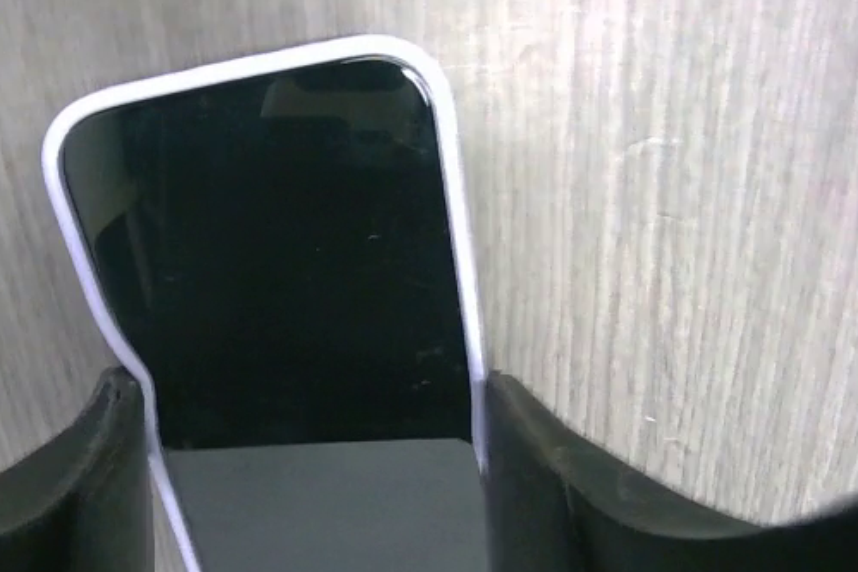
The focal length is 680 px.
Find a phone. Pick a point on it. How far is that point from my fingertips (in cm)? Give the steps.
Where the fingertips would meet: pixel (333, 385), depth ≈ 14.9 cm
Phone: pixel (262, 208), depth ≈ 13.1 cm
Ahead = object depth - fingertip depth = 13.1 - 14.9 = -1.8 cm
Right of the fingertips ≈ -1.3 cm
Down from the fingertips ≈ -3.6 cm
Distance = √(ahead² + right² + down²) = √((-1.8)² + (-1.3)² + (-3.6)²) = 4.2 cm
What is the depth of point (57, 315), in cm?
14.5
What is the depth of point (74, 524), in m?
0.066
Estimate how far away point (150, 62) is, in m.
0.127
